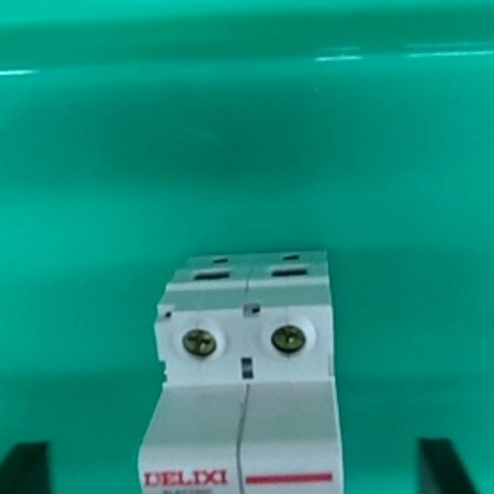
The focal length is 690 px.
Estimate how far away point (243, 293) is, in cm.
14.5
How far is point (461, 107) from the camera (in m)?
0.166
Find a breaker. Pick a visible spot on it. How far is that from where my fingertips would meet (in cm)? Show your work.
Where the fingertips would meet: at (233, 459), depth ≈ 16.4 cm
Breaker: at (241, 453), depth ≈ 12.0 cm
Forward = object depth - fingertip depth = 12.0 - 16.4 = -4.4 cm
Right of the fingertips ≈ 0.4 cm
Down from the fingertips ≈ -1.7 cm
Distance = sqrt(forward^2 + right^2 + down^2) = sqrt((-4.4)^2 + 0.4^2 + (-1.7)^2) = 4.7 cm
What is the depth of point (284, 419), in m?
0.127
